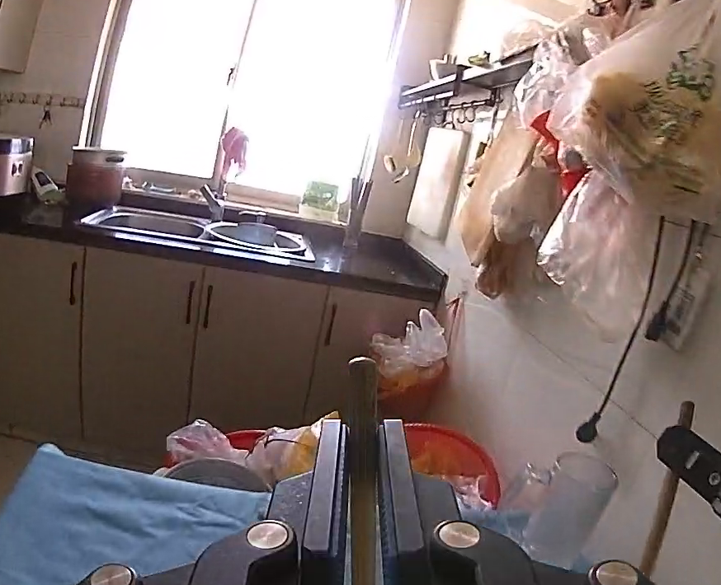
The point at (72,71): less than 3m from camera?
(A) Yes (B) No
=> A
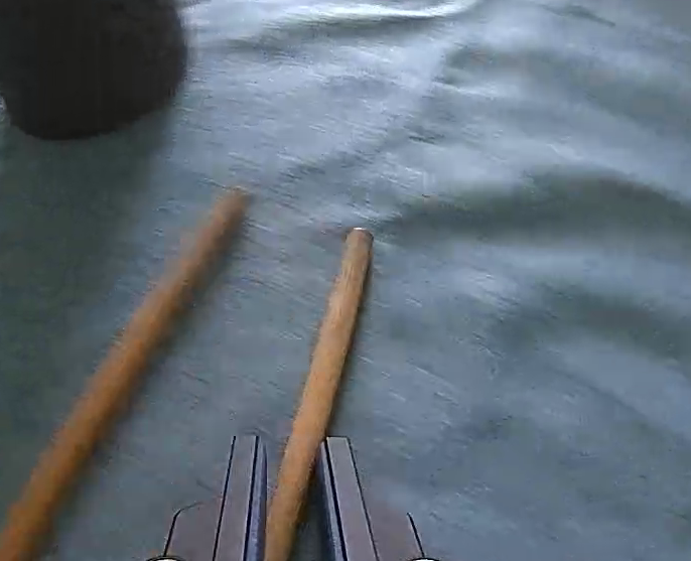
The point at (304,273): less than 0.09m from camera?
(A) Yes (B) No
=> B
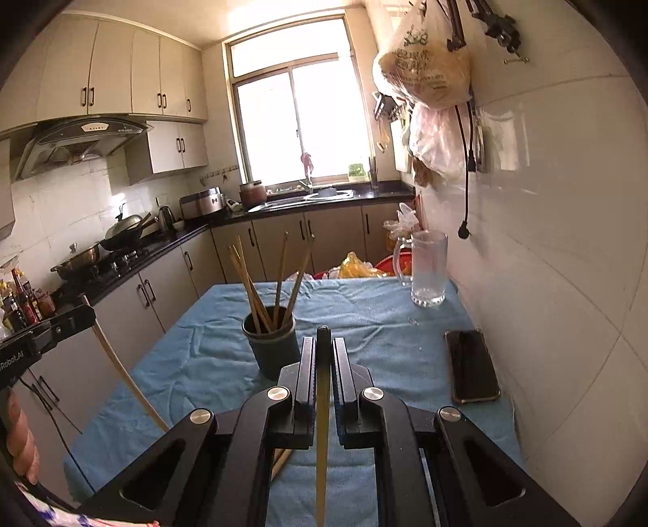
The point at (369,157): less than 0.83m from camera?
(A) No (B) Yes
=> A
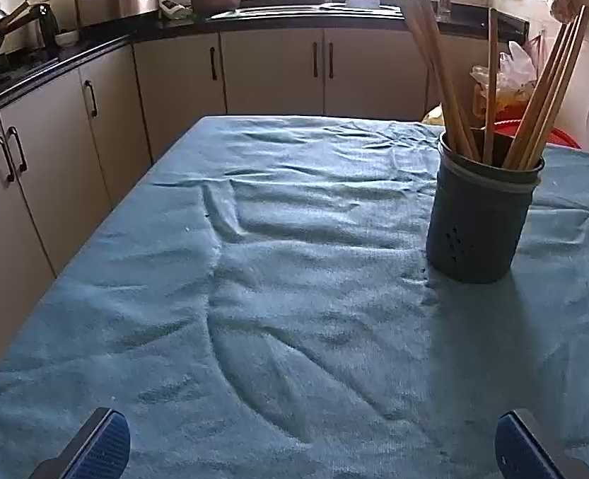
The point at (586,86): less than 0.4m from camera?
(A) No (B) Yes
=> A
